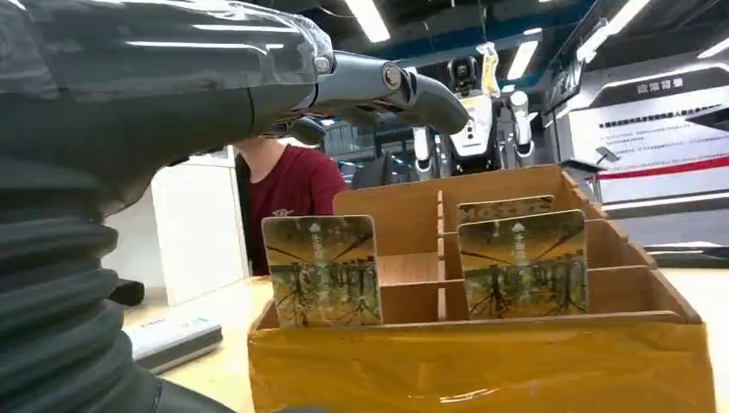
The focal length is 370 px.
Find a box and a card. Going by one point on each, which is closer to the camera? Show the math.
Box: pixel (615, 359), depth ≈ 14.2 cm
Card: pixel (320, 247), depth ≈ 16.5 cm
Depths: 14.2 < 16.5
Closer to the camera: box
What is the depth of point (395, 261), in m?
0.298
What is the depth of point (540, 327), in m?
0.148
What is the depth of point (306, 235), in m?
0.165
